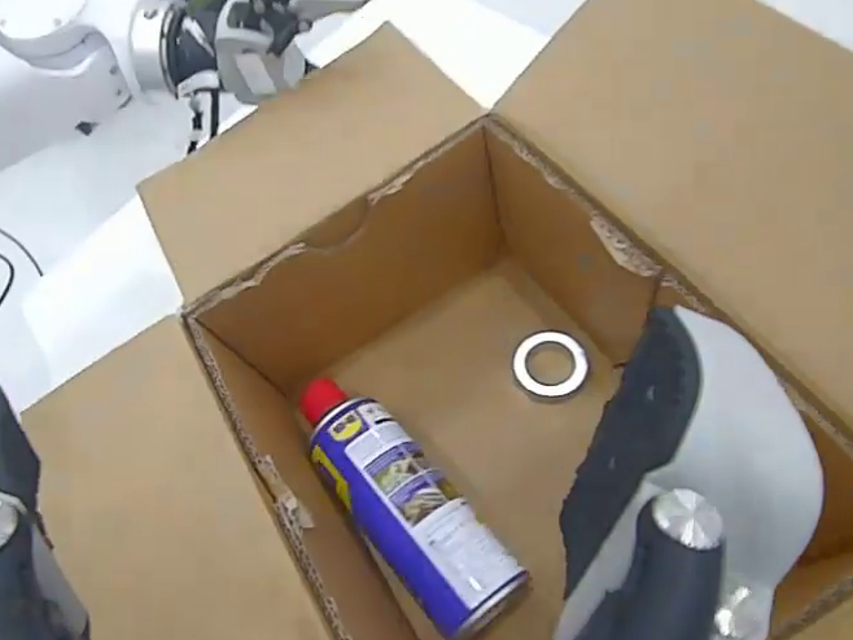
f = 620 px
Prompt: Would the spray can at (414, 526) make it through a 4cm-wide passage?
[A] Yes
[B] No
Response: [B] No

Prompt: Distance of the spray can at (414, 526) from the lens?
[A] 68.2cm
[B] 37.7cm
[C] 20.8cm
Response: [B] 37.7cm

